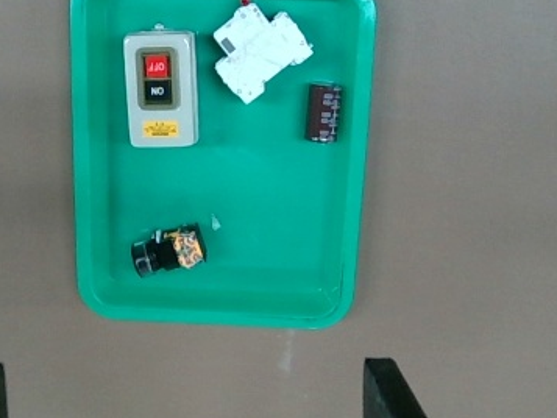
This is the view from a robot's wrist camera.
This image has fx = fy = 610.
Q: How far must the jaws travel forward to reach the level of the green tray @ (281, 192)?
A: 417 millimeters or so.
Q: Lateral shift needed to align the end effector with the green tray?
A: Around 62 millimeters to the right.
